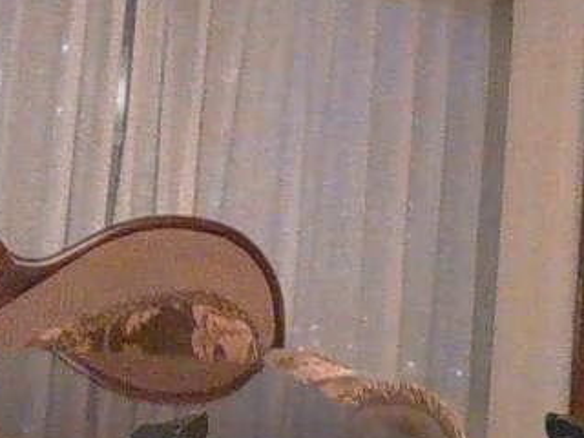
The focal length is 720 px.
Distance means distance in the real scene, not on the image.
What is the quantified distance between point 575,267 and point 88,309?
1.390 metres

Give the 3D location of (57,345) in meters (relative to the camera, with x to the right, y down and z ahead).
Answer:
(-0.559, 0.305, 1.737)

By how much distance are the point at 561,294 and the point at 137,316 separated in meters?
1.240

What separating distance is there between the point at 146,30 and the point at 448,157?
131.4 centimetres

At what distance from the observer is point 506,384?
2345 mm

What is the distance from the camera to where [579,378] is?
1965mm

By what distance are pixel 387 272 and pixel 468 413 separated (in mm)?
680

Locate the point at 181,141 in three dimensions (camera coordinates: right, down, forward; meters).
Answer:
(-0.412, -0.290, 2.759)

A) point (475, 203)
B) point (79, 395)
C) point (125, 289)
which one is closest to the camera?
point (79, 395)

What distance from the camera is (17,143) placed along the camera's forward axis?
8.447ft

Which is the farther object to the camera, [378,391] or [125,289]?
[125,289]

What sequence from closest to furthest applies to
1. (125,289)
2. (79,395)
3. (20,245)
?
(79,395), (125,289), (20,245)

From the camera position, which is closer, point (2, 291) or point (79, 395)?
point (79, 395)

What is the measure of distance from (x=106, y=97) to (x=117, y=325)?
1170 mm

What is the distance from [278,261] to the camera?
110.39 inches

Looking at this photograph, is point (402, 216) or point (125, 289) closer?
point (125, 289)

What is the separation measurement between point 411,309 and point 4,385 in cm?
251.5

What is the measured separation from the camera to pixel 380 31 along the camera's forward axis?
118.85 inches

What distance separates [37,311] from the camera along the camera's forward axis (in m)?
1.939

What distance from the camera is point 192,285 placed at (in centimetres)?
201.1

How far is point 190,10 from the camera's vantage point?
2820 millimetres

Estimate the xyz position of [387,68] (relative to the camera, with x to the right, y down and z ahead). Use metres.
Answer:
(0.404, -0.628, 3.010)

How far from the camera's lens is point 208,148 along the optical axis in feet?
9.125
